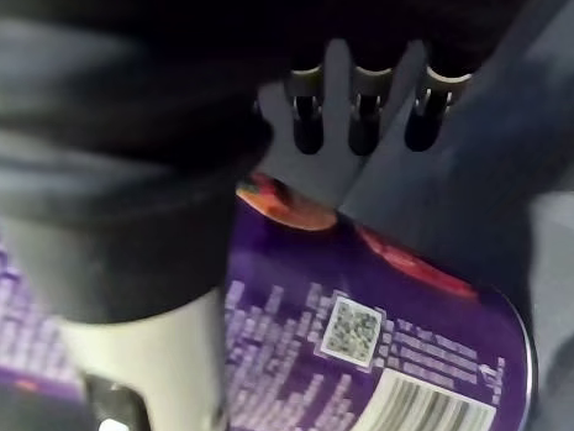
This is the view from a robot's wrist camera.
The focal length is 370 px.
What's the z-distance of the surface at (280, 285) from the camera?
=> 7.8 centimetres
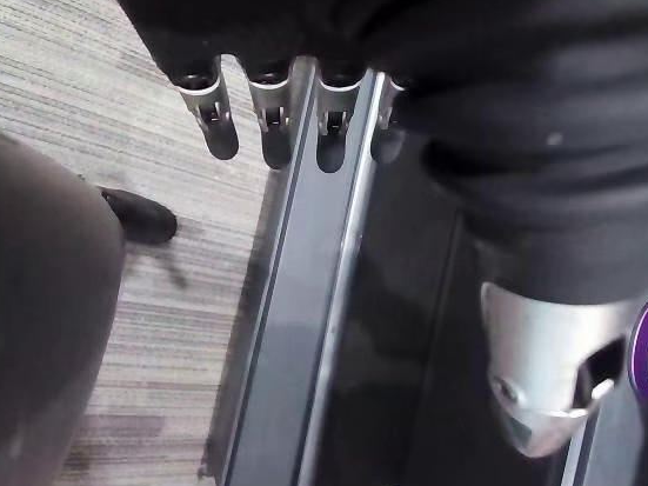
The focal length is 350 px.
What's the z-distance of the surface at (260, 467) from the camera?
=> 47.1 centimetres
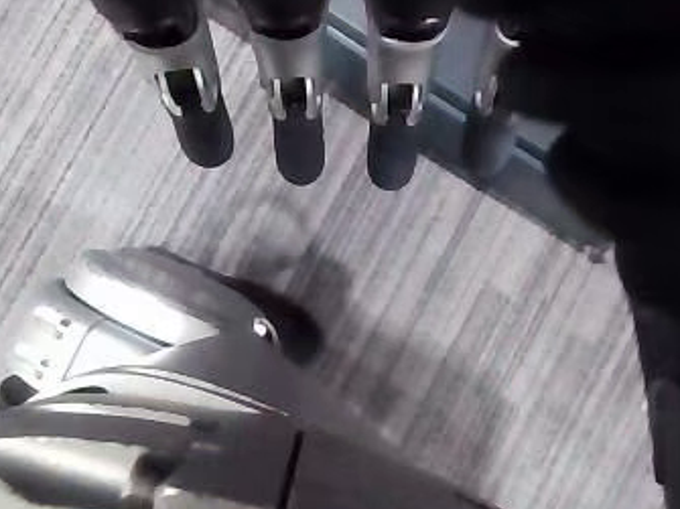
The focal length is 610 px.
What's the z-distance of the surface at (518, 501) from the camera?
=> 58.5 centimetres
